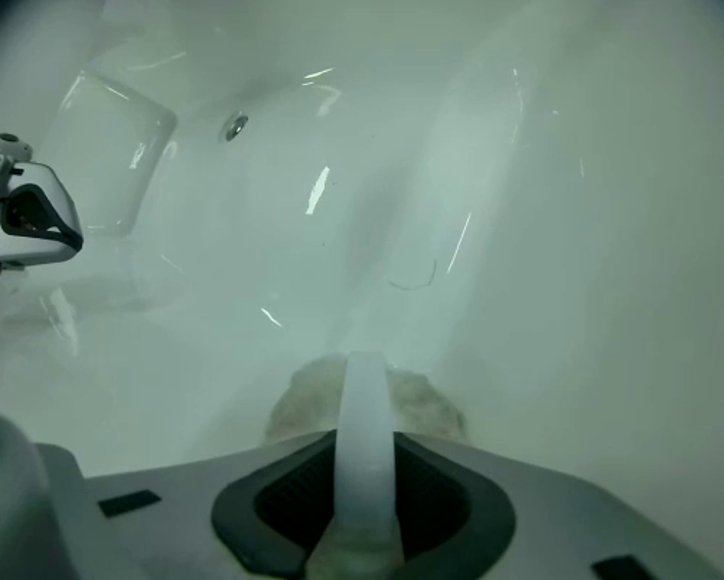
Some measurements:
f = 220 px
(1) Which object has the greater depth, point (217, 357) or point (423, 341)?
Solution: Comparing point (423, 341) and point (217, 357), the more distant object is point (217, 357).
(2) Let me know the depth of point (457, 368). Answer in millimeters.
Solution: The range from the camera to point (457, 368) is 198 millimeters.
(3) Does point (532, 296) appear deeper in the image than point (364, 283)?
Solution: no
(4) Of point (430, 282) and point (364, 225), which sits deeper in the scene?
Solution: Of the pair point (430, 282) and point (364, 225), the one farther out is point (364, 225).
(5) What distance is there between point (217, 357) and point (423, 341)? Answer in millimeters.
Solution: As the crow flies, point (217, 357) to point (423, 341) is 333 millimeters.
